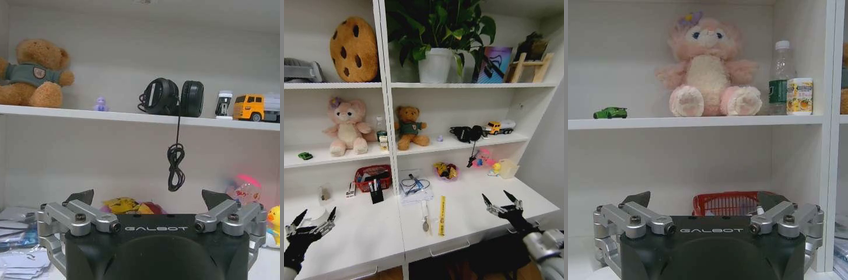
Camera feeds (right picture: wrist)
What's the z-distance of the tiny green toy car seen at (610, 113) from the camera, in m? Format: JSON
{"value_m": 0.444}
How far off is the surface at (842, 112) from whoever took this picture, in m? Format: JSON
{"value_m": 0.520}
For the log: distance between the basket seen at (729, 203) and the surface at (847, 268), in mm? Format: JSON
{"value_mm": 318}
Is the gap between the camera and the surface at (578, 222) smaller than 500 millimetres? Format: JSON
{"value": false}
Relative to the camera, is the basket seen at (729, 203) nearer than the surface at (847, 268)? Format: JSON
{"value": false}
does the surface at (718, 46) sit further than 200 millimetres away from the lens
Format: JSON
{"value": true}
